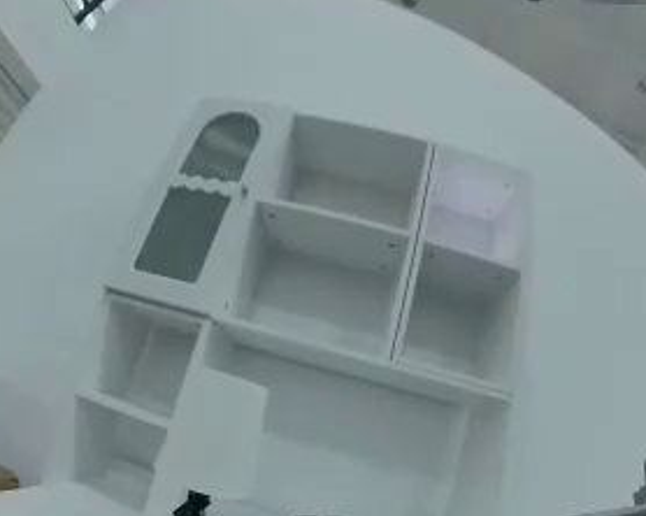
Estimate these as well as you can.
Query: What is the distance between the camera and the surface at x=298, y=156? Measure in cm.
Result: 118.2
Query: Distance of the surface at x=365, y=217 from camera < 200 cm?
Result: yes
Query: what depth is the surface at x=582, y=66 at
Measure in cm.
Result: 167.4
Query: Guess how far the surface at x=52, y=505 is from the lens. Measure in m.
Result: 0.503
